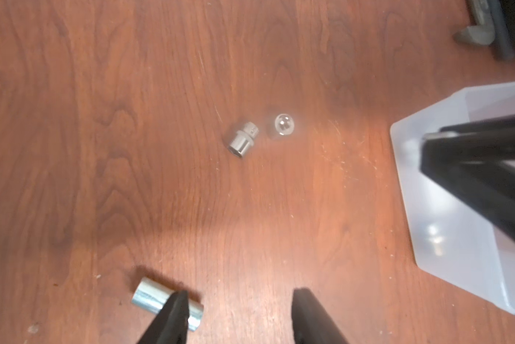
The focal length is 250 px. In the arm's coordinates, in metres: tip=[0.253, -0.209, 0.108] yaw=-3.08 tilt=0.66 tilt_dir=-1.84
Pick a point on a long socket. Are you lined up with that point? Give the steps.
Long socket: at (149, 297)
Spot straight below the gripper: (211, 247)
Offset right in the picture ≈ -0.043 m
Offset up in the picture ≈ -0.026 m
Picture right, in the arm's axes = (cos(yaw), sin(yaw)) = (cos(-3.08), sin(-3.08)) = (-0.998, -0.062)
Picture up, in the arm's axes = (-sin(yaw), cos(yaw)) = (0.062, -0.998)
Move = offset right × picture right + offset up × picture up = -0.043 × (-0.998, -0.062) + (-0.026) × (0.062, -0.998) = (0.041, 0.029) m
Target = tip + move = (0.253, -0.209) + (0.041, 0.029) = (0.294, -0.180) m
Length of the move = √(0.041² + 0.029²) = 0.050 m
Lined up (within 0.02 m)? 0.050 ≥ 0.02, so no
